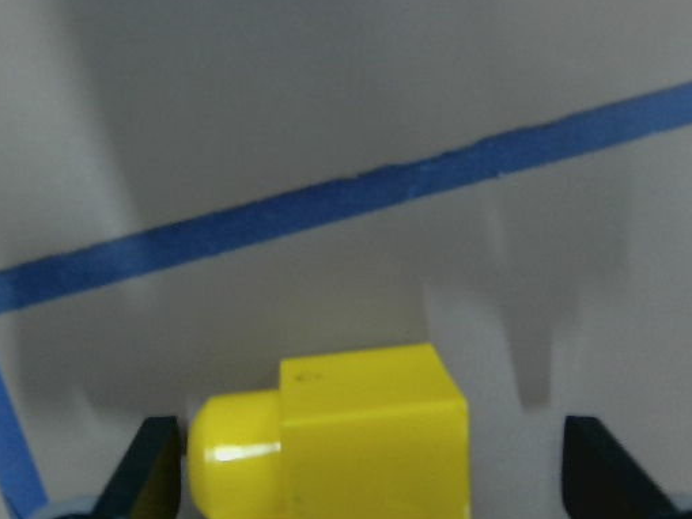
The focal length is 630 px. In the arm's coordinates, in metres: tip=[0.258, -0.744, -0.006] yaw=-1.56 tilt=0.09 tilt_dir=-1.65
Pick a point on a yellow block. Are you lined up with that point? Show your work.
Yellow block: pixel (359, 436)
Going straight down, the gripper lands at: (374, 426)
Gap right in the picture ≈ -0.008 m
Gap up in the picture ≈ 0.014 m
Picture right, in the arm's axes = (cos(yaw), sin(yaw)) = (cos(-1.56), sin(-1.56)) = (0.011, -1.000)
Picture up, in the arm's axes = (-sin(yaw), cos(yaw)) = (1.000, 0.011)
Move = gap right × picture right + gap up × picture up = -0.008 × (0.011, -1.000) + 0.014 × (1.000, 0.011) = (0.014, 0.008) m
Goal = tip + move = (0.258, -0.744) + (0.014, 0.008) = (0.272, -0.736) m
Distance to move = √(0.014² + 0.008²) = 0.016 m
Lined up (within 0.02 m)? 0.016 < 0.02, so yes
